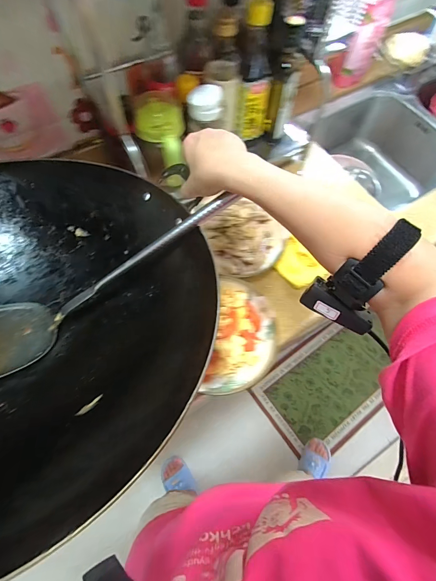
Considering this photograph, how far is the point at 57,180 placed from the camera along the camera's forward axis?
17.09 inches

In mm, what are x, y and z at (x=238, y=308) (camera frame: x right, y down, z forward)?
(36, 31, 513)

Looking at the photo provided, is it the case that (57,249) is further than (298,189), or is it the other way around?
(57,249)

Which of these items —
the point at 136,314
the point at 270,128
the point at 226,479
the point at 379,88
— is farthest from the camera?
the point at 226,479

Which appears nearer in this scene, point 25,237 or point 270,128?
point 25,237

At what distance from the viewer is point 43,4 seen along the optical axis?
0.420 meters

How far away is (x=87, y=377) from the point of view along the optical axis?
0.344 metres

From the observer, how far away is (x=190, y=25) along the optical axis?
0.496 metres

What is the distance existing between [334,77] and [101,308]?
2.964 ft

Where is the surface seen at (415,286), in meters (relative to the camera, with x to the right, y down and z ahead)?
(0.145, -0.003, 0.217)

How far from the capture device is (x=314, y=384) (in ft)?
4.124

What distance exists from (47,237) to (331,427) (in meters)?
1.231

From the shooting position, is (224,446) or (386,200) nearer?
(386,200)

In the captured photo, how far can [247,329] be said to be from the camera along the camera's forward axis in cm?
50.6

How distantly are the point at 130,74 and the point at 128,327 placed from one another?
47.2 cm

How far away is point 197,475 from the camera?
3.690 ft

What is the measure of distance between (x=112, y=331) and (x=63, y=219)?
196 millimetres

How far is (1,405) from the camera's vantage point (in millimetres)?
326

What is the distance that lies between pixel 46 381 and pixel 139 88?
53.0 cm

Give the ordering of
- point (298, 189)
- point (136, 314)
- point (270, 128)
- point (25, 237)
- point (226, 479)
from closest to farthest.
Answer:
point (298, 189), point (136, 314), point (25, 237), point (270, 128), point (226, 479)

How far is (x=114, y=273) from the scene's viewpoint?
0.364m

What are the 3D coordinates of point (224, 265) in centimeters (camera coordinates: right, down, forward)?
(1.2, -4.6, 53.8)

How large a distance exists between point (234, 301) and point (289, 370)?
872mm
